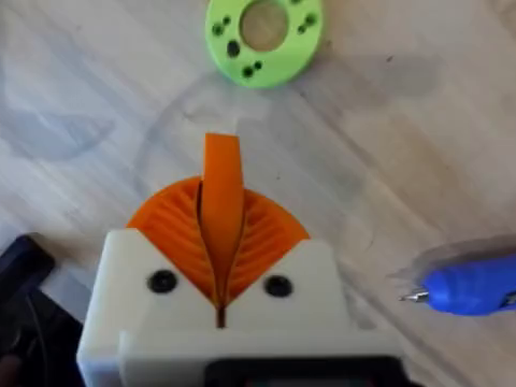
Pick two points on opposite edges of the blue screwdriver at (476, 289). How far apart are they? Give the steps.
Physical span ~ 4.4 cm
Edges: (473, 261), (480, 315)
Span in the image = sqrt((480 - 473)**2 + (315 - 261)**2) = 54 px
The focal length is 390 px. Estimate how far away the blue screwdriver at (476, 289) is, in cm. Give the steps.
Distance from the camera = focal length * physical span / span in the image = 390 * 4.4 / 54 = 31.8 cm
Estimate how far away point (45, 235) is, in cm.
39.3
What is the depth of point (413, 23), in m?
0.301
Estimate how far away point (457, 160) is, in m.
0.332
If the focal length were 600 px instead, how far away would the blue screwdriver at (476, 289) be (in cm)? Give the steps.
Distance from the camera = focal length * physical span / span in the image = 600 * 4.4 / 54 = 48.9 cm
